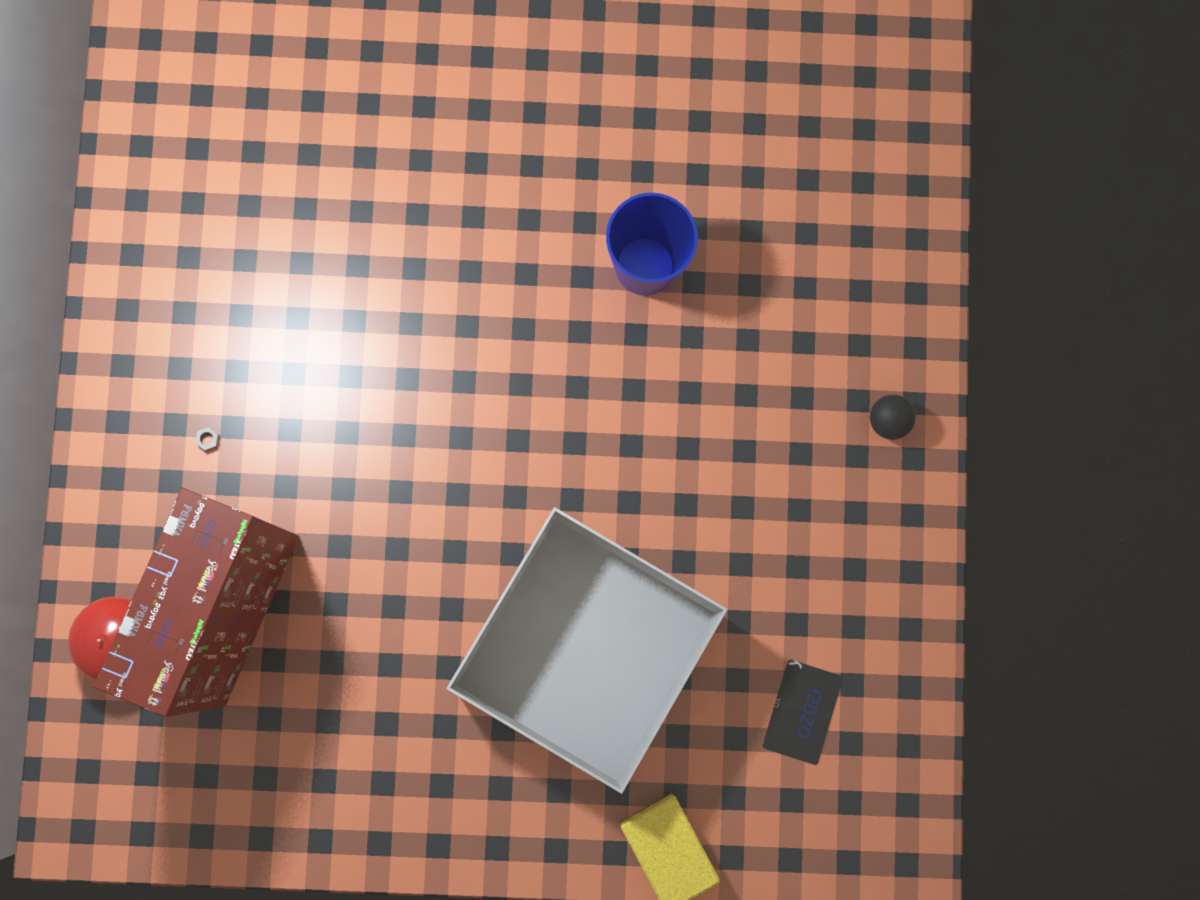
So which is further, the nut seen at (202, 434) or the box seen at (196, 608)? The nut
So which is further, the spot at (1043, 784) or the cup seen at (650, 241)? The spot at (1043, 784)
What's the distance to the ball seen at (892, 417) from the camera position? 1.40 m
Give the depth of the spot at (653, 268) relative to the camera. 1.45 m
